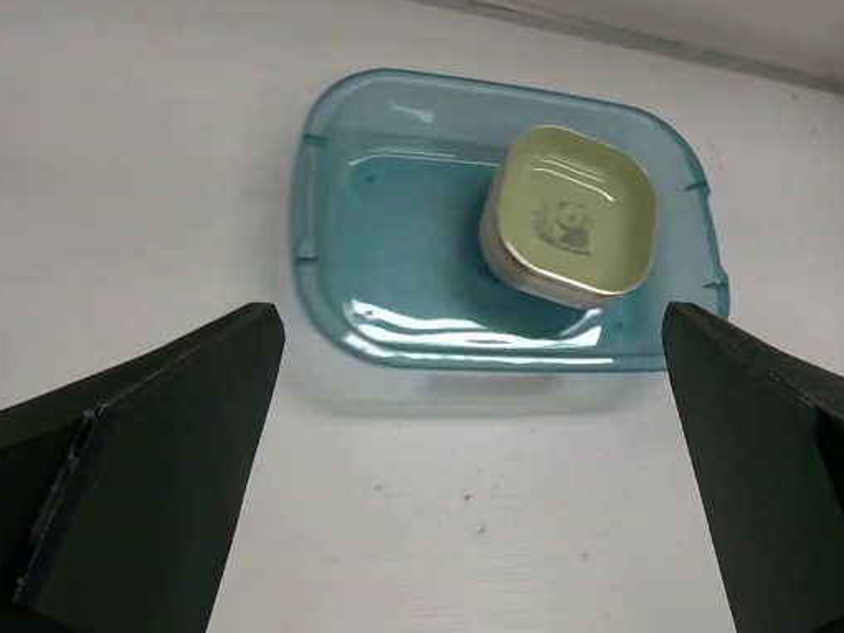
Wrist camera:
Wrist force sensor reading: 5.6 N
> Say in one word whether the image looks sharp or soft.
Soft
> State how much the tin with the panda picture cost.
Can't tell from the photo.
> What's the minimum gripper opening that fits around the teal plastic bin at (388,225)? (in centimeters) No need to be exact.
25
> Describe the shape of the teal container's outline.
It is a rectangle with rounded corners.
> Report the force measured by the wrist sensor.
The wrist sensor measures a force of 5.6 N.
